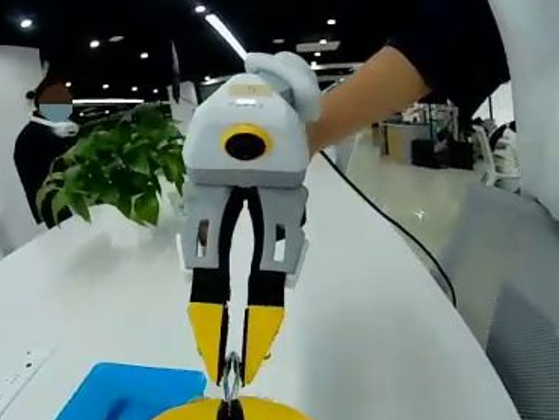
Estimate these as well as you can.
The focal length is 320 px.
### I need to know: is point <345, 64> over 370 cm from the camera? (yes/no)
yes

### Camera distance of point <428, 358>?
29.7 cm

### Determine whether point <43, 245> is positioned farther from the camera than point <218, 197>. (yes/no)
yes

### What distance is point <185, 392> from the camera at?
24.6 cm

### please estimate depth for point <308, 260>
56.2 cm

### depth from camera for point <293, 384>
28.7 cm

